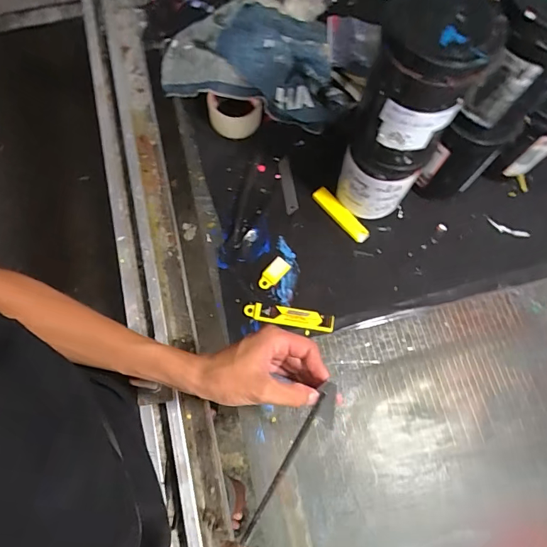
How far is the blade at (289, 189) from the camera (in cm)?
66.7
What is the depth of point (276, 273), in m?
0.620
